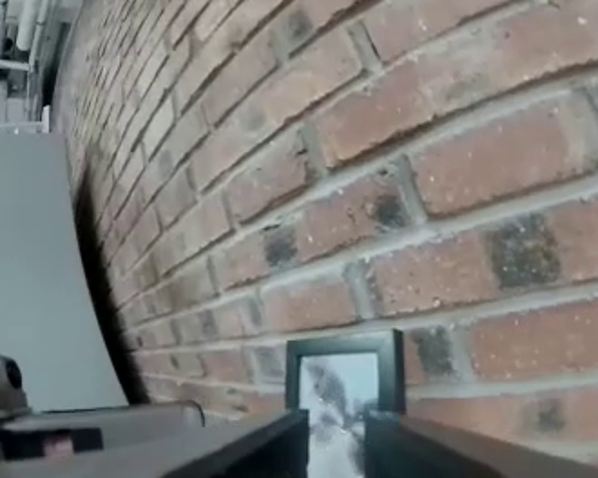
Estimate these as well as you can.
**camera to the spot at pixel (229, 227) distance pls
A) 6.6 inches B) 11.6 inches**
B

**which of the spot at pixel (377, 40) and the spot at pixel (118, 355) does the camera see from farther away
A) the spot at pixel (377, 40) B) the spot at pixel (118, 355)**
B

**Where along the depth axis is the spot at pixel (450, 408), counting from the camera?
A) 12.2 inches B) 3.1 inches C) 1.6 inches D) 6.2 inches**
D

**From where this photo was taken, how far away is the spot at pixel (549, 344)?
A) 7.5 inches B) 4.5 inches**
B

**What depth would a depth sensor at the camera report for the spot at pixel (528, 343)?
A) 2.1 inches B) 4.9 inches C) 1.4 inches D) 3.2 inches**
B

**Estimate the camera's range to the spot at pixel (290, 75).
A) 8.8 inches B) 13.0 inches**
A

